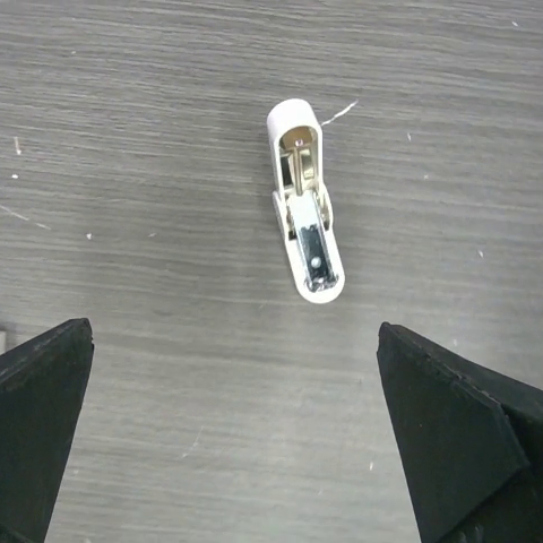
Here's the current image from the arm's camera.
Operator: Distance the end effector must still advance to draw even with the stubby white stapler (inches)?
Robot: Ignoring sideways offset, the stubby white stapler is ahead of the fingertips along the gripper's axis by 4.4 inches.
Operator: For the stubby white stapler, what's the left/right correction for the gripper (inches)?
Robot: Centering the tool tip on the stubby white stapler calls for a sideways translation of 1.3 inches right.
